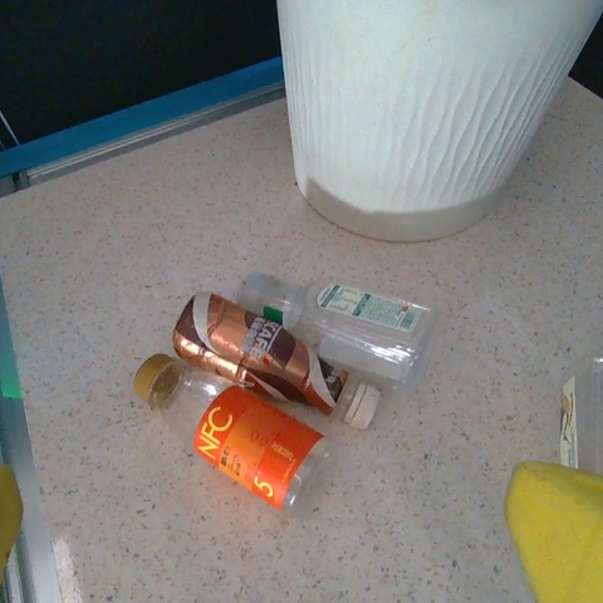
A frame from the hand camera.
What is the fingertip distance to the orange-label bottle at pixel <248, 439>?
23.8 cm.

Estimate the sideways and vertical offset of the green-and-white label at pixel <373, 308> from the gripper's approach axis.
Right 8.6 cm, then down 9.2 cm.

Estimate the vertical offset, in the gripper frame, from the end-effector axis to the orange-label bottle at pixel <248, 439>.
Down 15.0 cm.

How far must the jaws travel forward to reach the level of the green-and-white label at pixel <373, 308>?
26.1 cm.

